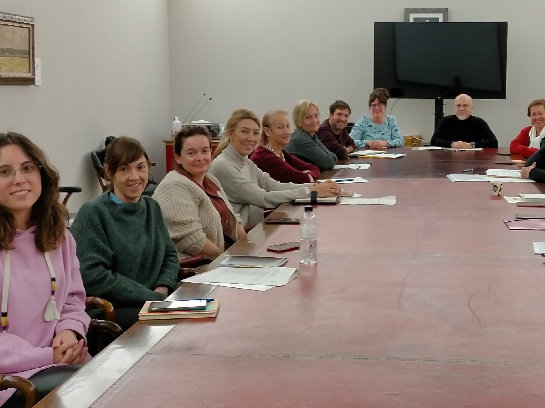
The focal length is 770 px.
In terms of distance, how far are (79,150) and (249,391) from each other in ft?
18.0

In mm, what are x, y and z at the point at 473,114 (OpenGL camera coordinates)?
(2338, 1042, -8686)

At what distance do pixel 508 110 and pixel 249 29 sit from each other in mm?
3192

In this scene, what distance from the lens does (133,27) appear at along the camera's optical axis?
320 inches

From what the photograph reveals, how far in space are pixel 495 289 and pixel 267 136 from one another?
3.16m

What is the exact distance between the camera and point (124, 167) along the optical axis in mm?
3095

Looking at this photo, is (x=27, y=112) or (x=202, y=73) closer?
(x=27, y=112)

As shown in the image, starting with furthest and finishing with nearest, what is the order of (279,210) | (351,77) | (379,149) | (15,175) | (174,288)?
(351,77), (379,149), (279,210), (174,288), (15,175)

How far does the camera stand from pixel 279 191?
4421mm

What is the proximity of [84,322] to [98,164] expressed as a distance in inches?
183

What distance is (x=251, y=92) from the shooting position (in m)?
9.23

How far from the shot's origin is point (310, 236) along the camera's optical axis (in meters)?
2.77

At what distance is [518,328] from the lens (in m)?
1.99

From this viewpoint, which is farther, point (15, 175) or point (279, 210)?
point (279, 210)

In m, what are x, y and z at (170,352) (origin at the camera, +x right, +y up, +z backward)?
(-0.24, -0.36, -1.95)

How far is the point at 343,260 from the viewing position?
9.30 feet

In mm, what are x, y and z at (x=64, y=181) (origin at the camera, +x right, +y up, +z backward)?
(-1681, 193, -6651)

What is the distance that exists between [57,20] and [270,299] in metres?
4.79

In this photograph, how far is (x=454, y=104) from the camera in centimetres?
802

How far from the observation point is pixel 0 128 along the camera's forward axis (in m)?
5.71

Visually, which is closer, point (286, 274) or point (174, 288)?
point (286, 274)

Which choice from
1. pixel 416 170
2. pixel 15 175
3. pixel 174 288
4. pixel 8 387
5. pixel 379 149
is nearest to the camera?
pixel 8 387

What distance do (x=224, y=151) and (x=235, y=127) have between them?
16cm
